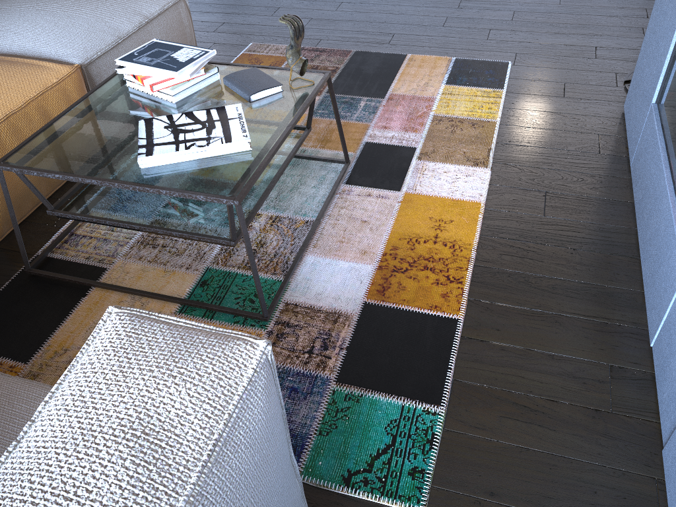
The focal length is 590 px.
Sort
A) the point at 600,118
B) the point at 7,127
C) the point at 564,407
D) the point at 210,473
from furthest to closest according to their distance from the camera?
1. the point at 600,118
2. the point at 7,127
3. the point at 564,407
4. the point at 210,473

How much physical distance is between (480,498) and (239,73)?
4.80ft

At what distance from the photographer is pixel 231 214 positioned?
154 cm

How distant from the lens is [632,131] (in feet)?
7.30

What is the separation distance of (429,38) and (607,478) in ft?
8.33

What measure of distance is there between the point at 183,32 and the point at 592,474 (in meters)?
2.63

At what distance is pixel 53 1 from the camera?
2705mm

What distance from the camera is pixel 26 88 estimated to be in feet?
6.88

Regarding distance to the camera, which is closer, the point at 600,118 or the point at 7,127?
the point at 7,127

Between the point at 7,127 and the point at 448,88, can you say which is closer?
the point at 7,127

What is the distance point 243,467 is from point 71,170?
3.82 ft

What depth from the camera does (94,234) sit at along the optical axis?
203 cm

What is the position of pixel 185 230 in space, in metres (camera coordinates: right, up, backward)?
(-0.45, 0.08, -1.72)

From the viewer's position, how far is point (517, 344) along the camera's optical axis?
1.59 m

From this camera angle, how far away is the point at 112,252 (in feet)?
6.41

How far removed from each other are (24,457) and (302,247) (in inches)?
49.1

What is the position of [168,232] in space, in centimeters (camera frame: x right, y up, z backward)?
(-49, 7, -168)

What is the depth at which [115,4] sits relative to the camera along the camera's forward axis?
8.86ft

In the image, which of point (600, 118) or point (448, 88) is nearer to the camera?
point (600, 118)

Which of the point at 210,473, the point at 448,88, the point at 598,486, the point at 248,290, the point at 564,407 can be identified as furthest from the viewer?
the point at 448,88

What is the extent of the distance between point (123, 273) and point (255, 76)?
2.53ft

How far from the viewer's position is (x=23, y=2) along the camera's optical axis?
8.93ft

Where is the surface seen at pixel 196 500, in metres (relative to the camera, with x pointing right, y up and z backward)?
(-0.16, -0.28, -0.66)
